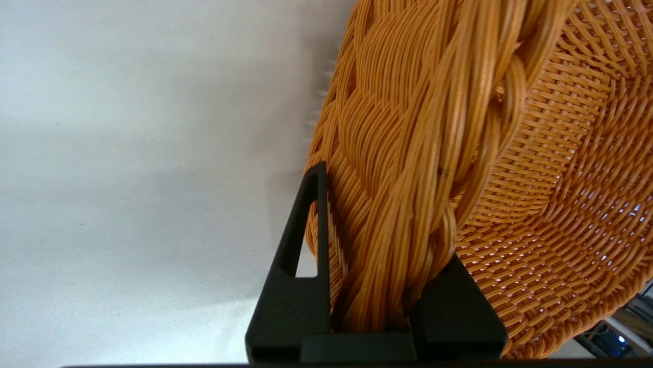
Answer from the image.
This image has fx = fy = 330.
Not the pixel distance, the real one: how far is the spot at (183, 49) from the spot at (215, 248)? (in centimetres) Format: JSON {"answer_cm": 9.9}
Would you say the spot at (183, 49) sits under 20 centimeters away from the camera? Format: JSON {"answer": true}
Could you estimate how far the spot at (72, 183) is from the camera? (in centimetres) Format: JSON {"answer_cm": 12.5}
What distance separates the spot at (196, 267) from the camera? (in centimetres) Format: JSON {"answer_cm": 17.3}
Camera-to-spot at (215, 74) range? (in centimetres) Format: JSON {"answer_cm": 12.9}
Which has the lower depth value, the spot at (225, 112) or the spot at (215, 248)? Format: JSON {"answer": "spot at (225, 112)"}
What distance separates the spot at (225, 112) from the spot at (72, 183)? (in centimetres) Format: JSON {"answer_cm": 6.4}
